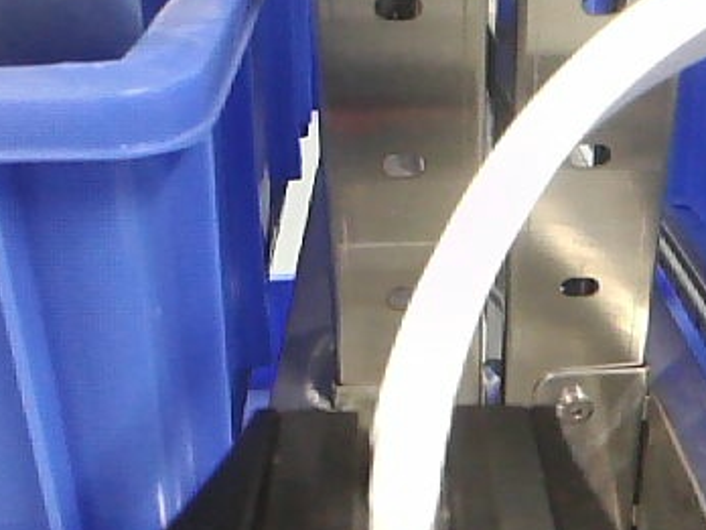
Prompt: Depth check: is the white curved strip near 571,135 in front of the surface at 601,327 from the camera's point of view?
Response: yes

Prompt: How far into the scene is the surface at 536,35, counting from the camera? Use a full sentence.
Response: From the look of it, the surface at 536,35 is 26.8 cm from the camera.

Prompt: I'd like the distance from the camera to the surface at 694,508. Use a full sentence.
Response: The distance from the camera to the surface at 694,508 is 29.5 cm.

Prompt: Given 9 cm, is the surface at 25,183 nearer the camera than that?
Response: no

Prompt: does the surface at 43,370 sit further than 10 cm away from the lens
Response: yes

Prompt: Along the viewing direction, how far away is the surface at 155,74? Use a full sentence.
Response: The distance from the camera to the surface at 155,74 comes out to 20.2 cm.

Prompt: what is distance of the surface at 418,311 to the camera
Use a full sentence.
Response: The surface at 418,311 is at a depth of 10.6 cm.

